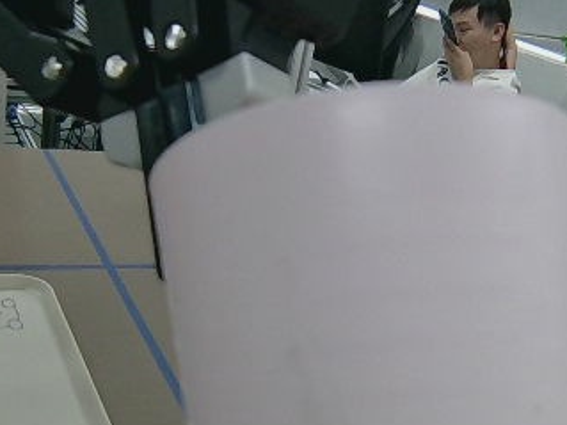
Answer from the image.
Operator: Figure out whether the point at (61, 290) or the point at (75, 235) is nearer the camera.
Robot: The point at (61, 290)
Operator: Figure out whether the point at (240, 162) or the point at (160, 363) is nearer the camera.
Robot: The point at (240, 162)
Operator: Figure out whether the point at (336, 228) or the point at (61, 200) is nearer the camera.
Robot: The point at (336, 228)
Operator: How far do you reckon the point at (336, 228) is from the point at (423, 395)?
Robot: 0.031 m
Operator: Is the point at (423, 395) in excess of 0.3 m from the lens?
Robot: No
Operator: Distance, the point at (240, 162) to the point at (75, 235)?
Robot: 0.877 m
